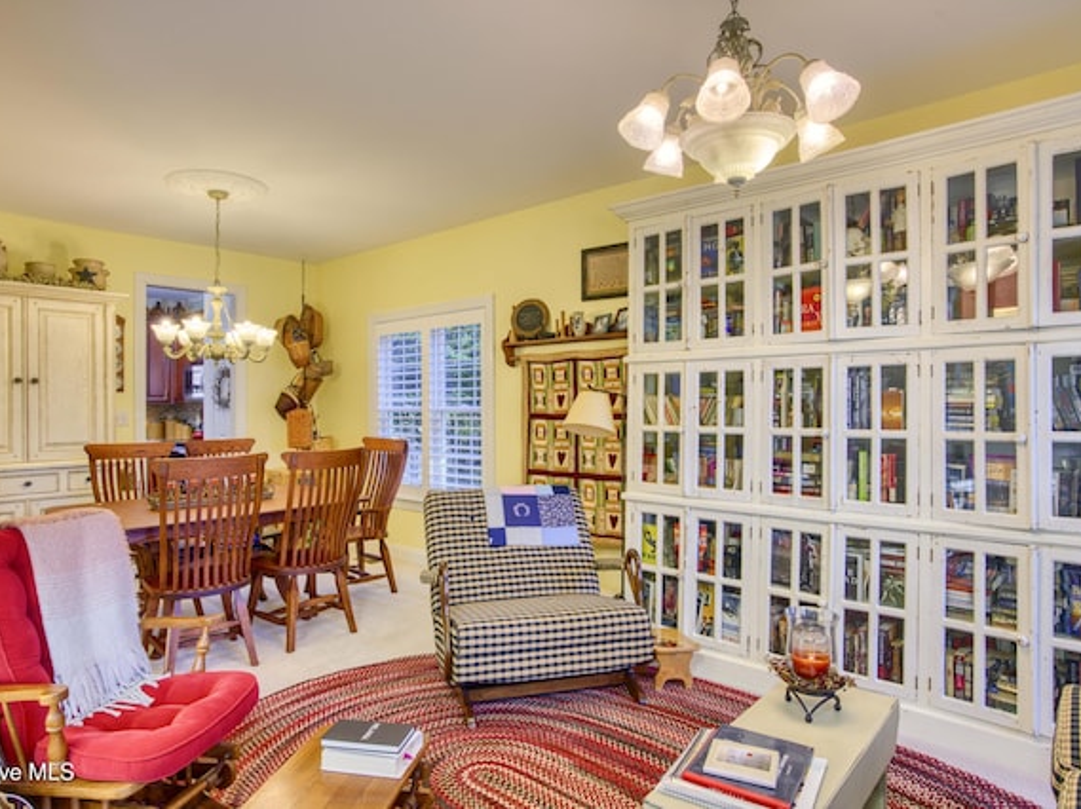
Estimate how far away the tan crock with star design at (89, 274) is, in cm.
455.5
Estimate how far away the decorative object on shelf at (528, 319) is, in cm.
442.2
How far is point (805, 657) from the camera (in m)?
1.962
